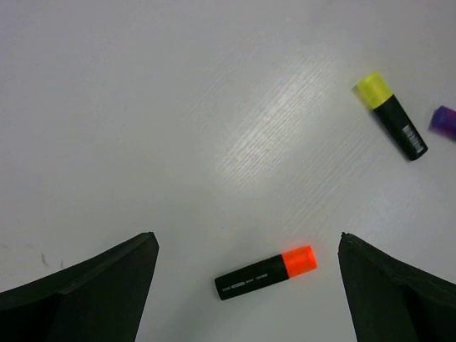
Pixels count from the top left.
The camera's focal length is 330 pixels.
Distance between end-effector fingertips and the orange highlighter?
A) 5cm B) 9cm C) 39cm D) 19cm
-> D
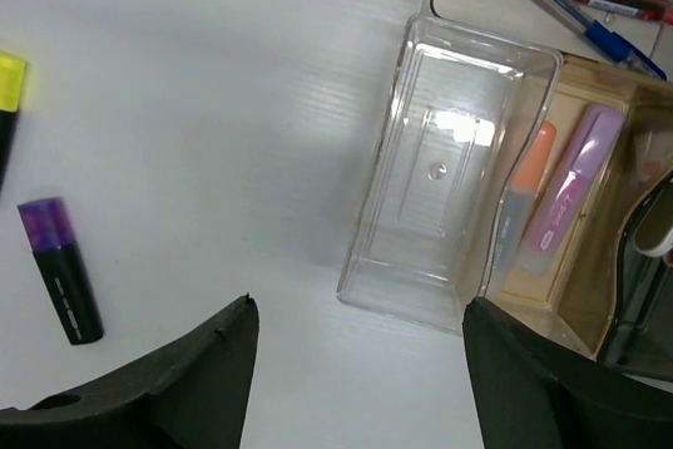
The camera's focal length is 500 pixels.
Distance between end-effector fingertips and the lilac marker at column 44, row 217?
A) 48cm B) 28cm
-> B
